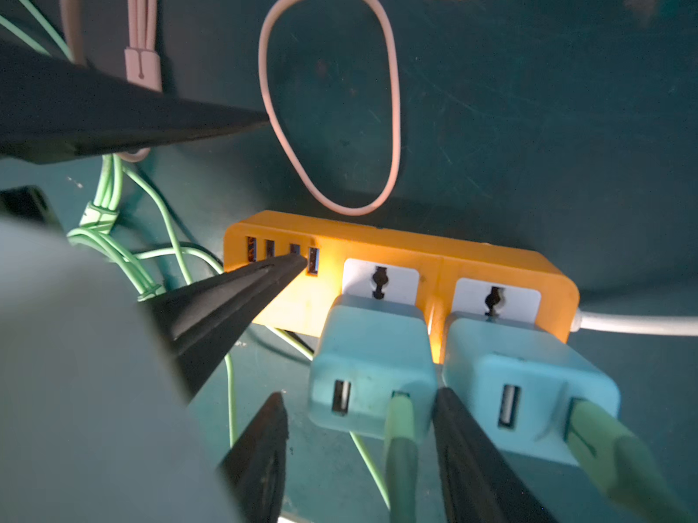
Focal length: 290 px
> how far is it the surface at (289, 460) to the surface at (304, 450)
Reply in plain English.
The surface at (289, 460) and the surface at (304, 450) sit about 16 mm from each other.
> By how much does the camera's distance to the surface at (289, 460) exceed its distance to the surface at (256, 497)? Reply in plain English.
Taking the surface at (256, 497) as the reference, the surface at (289, 460) is farther away by 143 mm.
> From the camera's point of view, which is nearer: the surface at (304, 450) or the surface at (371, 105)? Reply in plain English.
Weighing the surface at (304, 450) against the surface at (371, 105) for camera distance, the nearer is the surface at (371, 105).
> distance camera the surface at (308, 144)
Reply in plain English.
The surface at (308, 144) has a depth from the camera of 155 mm.
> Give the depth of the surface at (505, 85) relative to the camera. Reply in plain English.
In camera coordinates, the surface at (505, 85) has a depth of 130 mm.
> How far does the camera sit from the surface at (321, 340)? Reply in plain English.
The camera sees the surface at (321, 340) at a depth of 105 mm.
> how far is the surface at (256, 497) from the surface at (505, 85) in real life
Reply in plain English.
A straight line from the surface at (505, 85) to the surface at (256, 497) would be 170 mm long.
